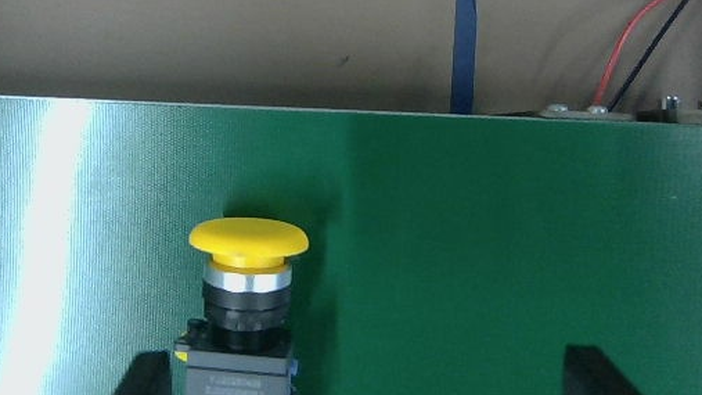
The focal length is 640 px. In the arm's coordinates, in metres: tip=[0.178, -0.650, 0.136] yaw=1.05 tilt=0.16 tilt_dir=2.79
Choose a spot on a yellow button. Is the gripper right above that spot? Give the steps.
Yellow button: pixel (252, 243)
Where the gripper would land: (356, 308)
Offset right in the picture ~ -0.034 m
Offset up in the picture ~ 0.027 m
Picture right, in the arm's axes = (cos(yaw), sin(yaw)) = (cos(1.05), sin(1.05)) = (0.498, 0.867)
Picture up, in the arm's axes = (-sin(yaw), cos(yaw)) = (-0.867, 0.498)
Move = offset right * picture right + offset up * picture up = -0.034 * (0.498, 0.867) + 0.027 * (-0.867, 0.498) = (-0.040, -0.016) m
Goal = tip + move = (0.178, -0.650) + (-0.040, -0.016) = (0.138, -0.666) m
Distance to move = sqrt((-0.040)**2 + (-0.016)**2) = 0.043 m
Lined up (within 0.02 m)? 0.043 >= 0.02, so no
